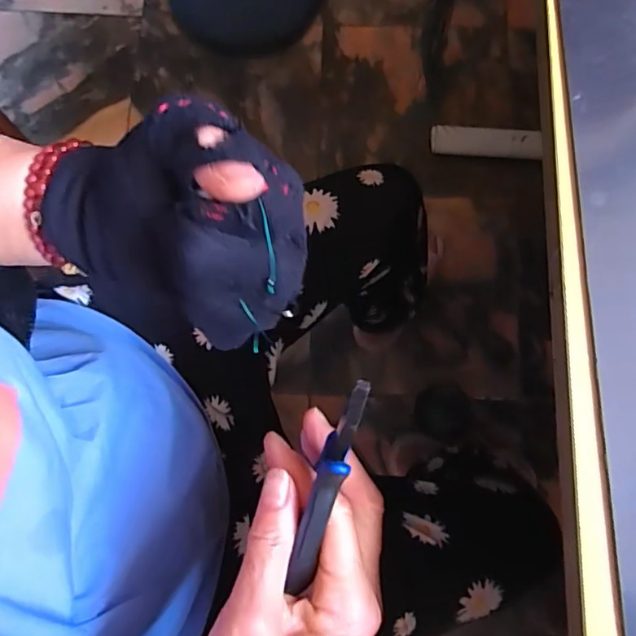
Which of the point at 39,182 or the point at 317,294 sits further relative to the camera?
the point at 317,294

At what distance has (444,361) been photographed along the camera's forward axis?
100.8 cm

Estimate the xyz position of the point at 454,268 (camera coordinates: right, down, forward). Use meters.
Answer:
(0.280, -0.101, 1.036)

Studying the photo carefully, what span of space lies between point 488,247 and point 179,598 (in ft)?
2.832

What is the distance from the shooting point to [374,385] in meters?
1.002

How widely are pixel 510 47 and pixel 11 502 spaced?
4.196 ft

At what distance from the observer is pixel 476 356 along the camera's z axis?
1.010 metres

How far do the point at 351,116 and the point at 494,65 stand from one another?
337 mm

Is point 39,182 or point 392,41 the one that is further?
point 392,41

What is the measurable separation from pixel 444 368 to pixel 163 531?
2.391ft

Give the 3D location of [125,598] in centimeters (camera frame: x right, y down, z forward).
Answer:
(-11.5, 16.9, 33.6)

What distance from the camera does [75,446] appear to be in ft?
1.085

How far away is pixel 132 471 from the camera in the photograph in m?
0.349

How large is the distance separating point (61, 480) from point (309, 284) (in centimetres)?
30.3

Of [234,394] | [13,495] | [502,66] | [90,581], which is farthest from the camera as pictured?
[502,66]

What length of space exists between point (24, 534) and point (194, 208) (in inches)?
7.30

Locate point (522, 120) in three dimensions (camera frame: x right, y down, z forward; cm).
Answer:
(42.2, -40.7, 102.8)

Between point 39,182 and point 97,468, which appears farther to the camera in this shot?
point 97,468

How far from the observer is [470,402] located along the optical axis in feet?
3.041

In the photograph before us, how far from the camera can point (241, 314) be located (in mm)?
223

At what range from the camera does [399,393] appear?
3.203 feet

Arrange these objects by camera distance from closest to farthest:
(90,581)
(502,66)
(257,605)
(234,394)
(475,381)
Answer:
(257,605), (90,581), (234,394), (475,381), (502,66)

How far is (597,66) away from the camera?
20.6cm
